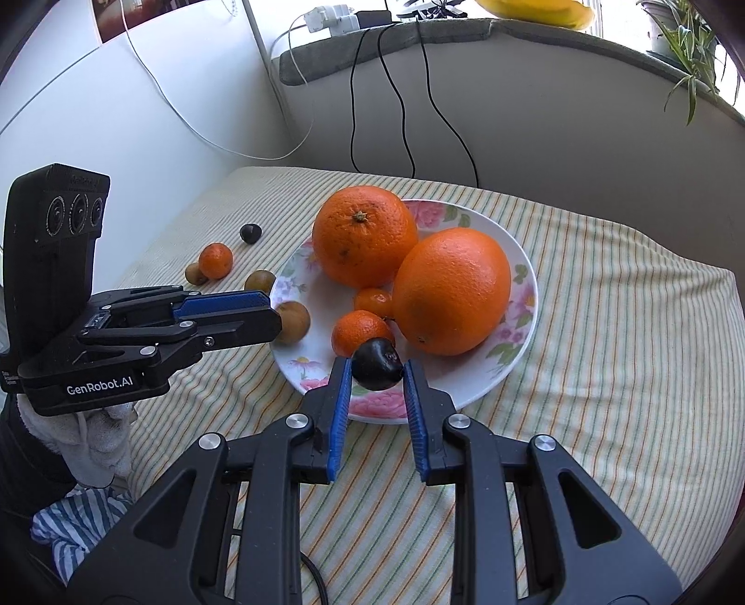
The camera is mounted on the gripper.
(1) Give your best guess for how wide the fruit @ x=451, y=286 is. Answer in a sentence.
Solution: For the fruit @ x=451, y=286, the width is 5.8 cm.
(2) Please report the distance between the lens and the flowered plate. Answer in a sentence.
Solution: The camera is separated from the flowered plate by 13.7 cm.
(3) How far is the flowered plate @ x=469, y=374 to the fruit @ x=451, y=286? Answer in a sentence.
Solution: The 3D distance between the flowered plate @ x=469, y=374 and the fruit @ x=451, y=286 comes to 4.8 cm.
